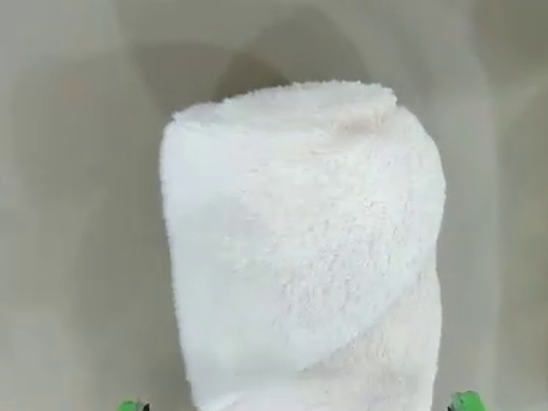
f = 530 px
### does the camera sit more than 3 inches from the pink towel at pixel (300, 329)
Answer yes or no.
yes

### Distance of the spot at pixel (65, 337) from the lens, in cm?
about 17.7 centimeters

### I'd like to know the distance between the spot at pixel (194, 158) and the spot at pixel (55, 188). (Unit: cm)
about 6.4 centimeters

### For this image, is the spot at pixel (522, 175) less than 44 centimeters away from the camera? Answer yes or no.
yes

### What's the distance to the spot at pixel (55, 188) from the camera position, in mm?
about 163 millimeters

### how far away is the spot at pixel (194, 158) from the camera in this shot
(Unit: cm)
about 12.6 centimeters

